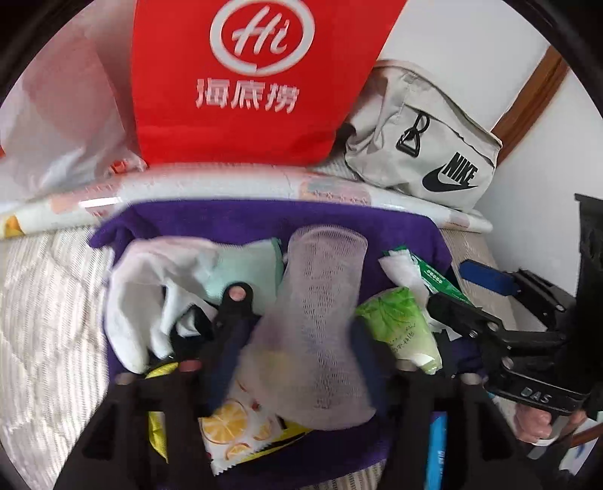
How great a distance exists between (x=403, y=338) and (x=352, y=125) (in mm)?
242

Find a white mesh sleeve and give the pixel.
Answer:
(320, 302)

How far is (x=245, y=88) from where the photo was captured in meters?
0.16

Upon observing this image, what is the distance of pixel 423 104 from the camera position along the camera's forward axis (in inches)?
8.20

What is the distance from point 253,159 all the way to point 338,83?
0.408 ft

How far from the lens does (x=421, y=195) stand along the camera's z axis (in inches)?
11.30

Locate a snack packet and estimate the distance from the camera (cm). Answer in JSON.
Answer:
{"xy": [234, 422], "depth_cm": 10.0}

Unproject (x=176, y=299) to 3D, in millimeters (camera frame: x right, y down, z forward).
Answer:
(-67, 21, 114)

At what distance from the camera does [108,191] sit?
0.14m

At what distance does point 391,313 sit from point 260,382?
10.8cm

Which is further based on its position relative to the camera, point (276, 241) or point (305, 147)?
point (305, 147)

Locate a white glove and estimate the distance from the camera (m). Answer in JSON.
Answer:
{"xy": [151, 279], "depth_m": 0.104}

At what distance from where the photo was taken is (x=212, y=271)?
13.8 centimetres

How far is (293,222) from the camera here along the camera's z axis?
199mm

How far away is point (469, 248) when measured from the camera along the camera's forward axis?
34.7cm

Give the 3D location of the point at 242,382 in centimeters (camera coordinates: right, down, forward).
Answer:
(-3.0, 6.5, 11.1)

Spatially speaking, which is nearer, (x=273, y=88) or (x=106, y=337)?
(x=106, y=337)

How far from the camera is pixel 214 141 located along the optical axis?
0.672ft

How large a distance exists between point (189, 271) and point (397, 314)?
14.6 centimetres

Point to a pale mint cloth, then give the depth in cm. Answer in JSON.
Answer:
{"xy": [241, 264], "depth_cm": 15.6}

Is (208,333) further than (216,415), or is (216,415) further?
(208,333)
